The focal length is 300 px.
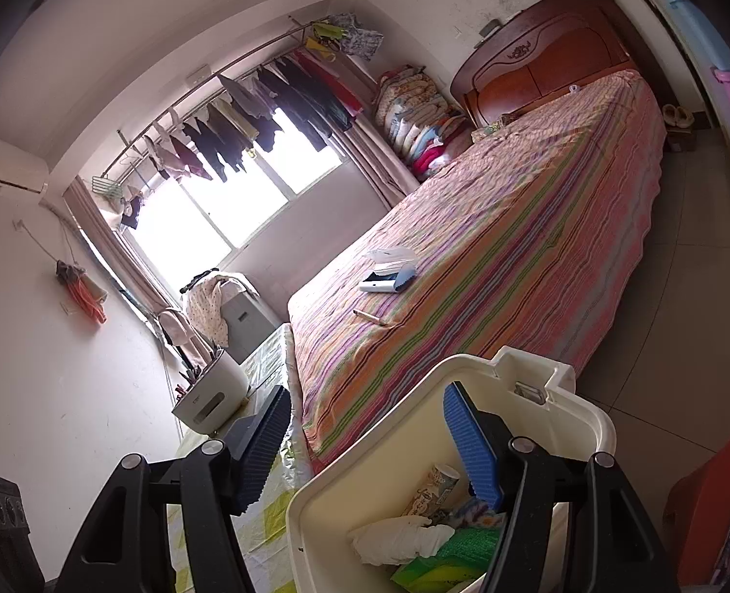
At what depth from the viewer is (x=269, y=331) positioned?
7.492ft

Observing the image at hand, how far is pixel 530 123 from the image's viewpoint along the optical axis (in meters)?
1.124

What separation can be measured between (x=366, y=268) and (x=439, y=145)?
1.949 meters

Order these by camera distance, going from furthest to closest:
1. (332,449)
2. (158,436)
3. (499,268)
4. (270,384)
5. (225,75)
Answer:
(225,75) → (158,436) → (270,384) → (499,268) → (332,449)

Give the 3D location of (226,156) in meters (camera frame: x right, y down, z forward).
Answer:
(-1.167, -1.193, 2.137)

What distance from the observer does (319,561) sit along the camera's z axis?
16.2 cm

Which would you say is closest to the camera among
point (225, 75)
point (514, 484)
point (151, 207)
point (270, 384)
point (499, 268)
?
point (514, 484)

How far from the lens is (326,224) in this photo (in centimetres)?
290.3

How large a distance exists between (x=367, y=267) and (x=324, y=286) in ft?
1.176

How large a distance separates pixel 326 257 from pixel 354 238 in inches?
13.39

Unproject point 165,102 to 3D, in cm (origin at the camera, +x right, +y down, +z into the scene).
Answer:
(-165.9, -165.1, 167.2)

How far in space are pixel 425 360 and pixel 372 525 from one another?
0.229m

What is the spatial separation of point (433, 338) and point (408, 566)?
0.936 feet

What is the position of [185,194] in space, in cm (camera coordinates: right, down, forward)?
(-181.6, -105.3, 250.9)

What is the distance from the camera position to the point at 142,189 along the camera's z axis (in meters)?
1.992

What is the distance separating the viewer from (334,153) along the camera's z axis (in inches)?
115.72

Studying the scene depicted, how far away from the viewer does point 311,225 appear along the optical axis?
2.866 meters

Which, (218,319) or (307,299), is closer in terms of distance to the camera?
(307,299)

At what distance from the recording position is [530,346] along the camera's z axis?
441 mm

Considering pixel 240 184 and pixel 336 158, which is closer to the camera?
pixel 240 184

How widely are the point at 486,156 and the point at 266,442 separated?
133.2 centimetres

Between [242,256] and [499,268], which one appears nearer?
[499,268]

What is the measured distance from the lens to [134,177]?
193.0cm
